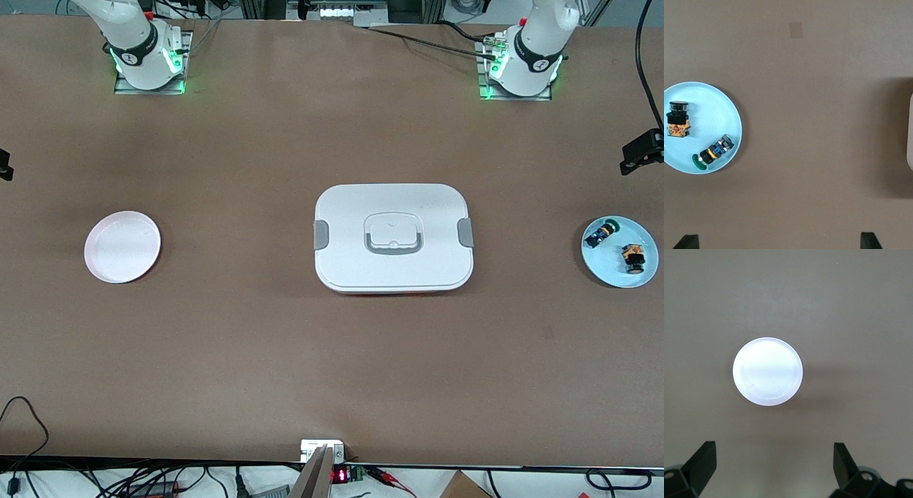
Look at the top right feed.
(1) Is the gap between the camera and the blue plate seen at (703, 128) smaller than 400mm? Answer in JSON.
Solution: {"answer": false}
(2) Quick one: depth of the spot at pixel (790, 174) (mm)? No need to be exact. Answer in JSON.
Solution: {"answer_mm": 568}
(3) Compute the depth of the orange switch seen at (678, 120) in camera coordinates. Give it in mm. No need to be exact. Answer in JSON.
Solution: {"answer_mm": 530}
